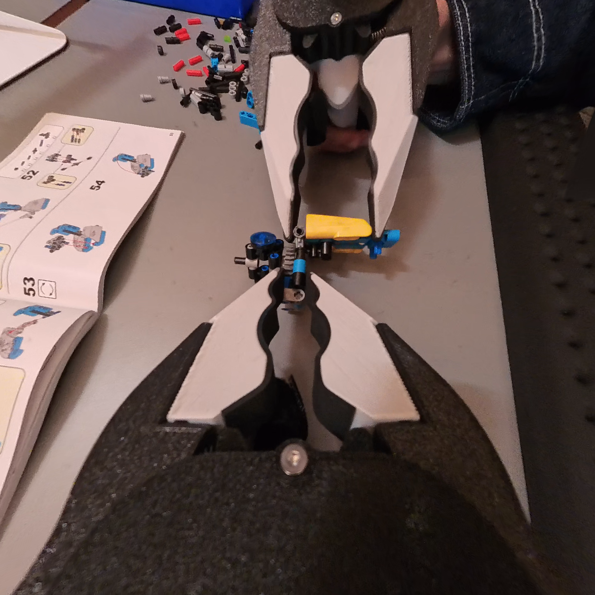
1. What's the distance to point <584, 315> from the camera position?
Depth: 0.164 m.
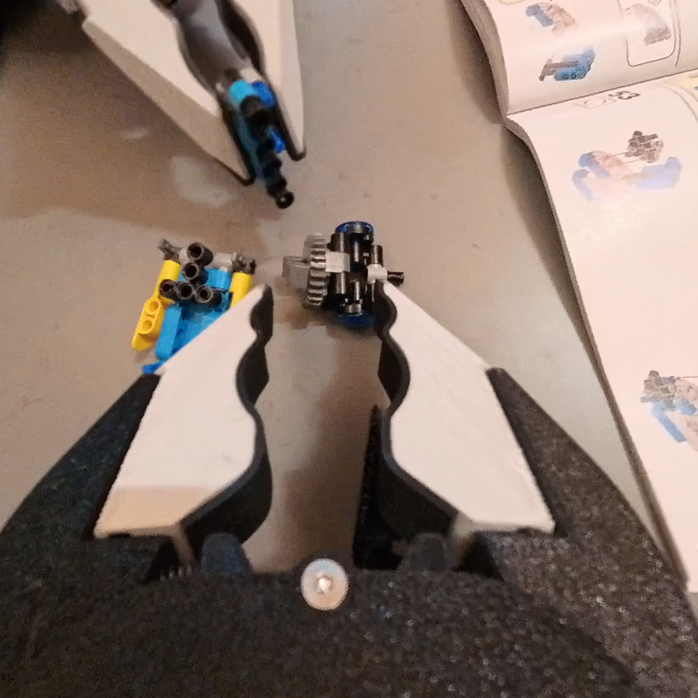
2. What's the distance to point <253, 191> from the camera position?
Depth: 0.182 m.
